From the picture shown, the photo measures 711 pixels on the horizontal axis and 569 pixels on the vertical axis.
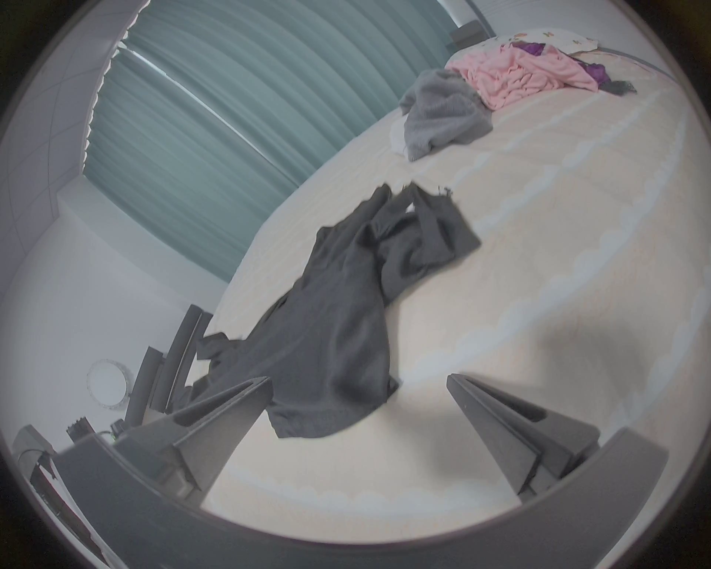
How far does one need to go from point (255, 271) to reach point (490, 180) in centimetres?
58.7

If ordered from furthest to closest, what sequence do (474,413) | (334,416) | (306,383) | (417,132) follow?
(417,132) → (306,383) → (334,416) → (474,413)

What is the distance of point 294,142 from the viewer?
1144mm

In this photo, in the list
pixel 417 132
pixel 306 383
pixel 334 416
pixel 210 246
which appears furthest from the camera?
pixel 210 246

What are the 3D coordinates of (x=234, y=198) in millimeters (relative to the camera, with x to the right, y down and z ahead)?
(-1045, -752, 1412)

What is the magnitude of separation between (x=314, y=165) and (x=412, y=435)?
1.581m

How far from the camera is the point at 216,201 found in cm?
141.1

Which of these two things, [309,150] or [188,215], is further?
[188,215]

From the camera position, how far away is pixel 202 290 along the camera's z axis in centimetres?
188.0

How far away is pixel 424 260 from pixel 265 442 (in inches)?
8.93

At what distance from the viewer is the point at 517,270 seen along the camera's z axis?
0.096 meters

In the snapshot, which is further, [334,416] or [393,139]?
[393,139]

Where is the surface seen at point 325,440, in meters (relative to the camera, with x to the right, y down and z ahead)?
(-0.021, 0.114, 0.117)

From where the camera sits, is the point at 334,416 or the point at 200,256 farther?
the point at 200,256

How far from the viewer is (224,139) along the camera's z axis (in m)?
1.041

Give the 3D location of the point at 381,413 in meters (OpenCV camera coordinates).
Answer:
(0.017, 0.080, 0.107)

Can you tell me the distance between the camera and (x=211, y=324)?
0.694 meters

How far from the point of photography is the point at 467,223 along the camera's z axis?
0.461 ft

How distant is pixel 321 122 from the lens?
3.464ft

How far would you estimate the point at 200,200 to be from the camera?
4.504 ft

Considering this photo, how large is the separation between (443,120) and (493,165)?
4.99 inches

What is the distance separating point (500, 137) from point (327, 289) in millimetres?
280

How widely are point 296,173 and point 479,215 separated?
1531 mm
